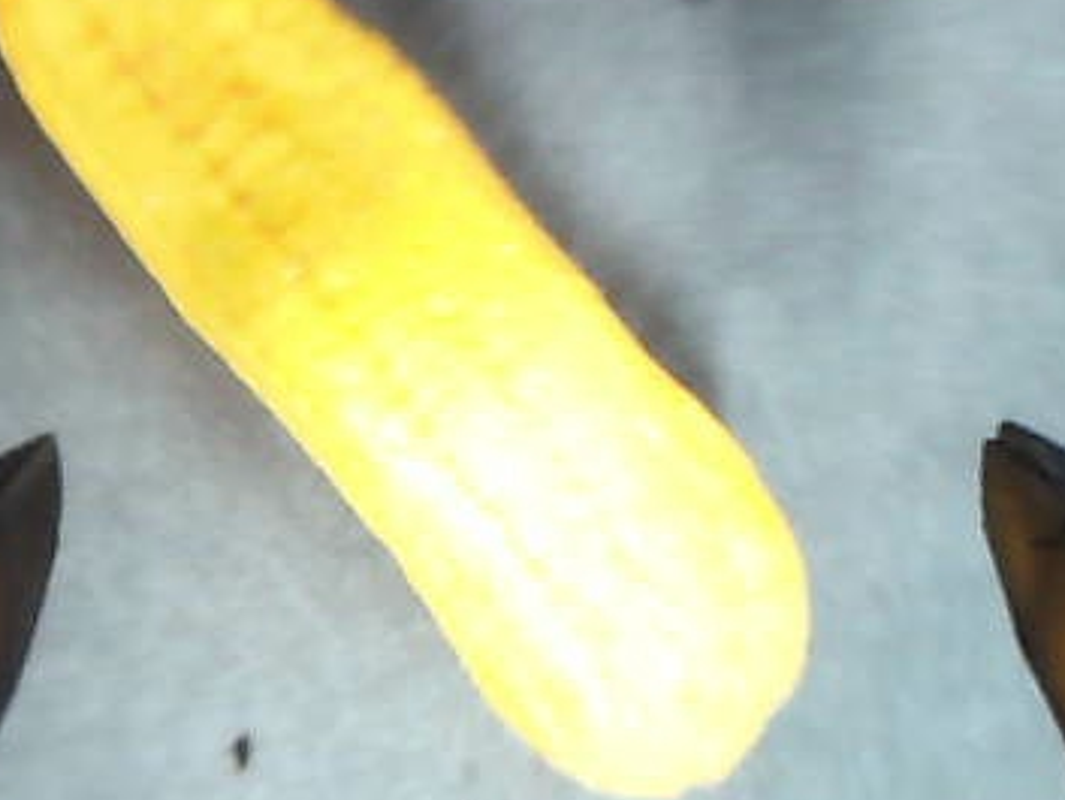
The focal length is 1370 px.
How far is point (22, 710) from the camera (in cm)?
18.0
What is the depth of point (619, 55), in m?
0.202
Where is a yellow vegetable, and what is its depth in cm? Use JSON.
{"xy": [595, 544], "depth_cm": 15.8}
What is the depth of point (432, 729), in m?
0.197
